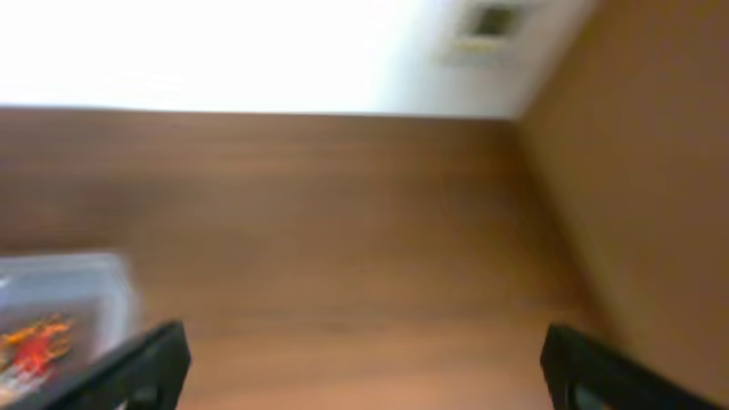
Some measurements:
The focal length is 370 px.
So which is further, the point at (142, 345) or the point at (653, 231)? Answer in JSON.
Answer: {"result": "point at (653, 231)"}
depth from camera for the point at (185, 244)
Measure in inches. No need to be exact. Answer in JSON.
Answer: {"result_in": 21}
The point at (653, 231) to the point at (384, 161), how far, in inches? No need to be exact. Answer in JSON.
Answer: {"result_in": 17}
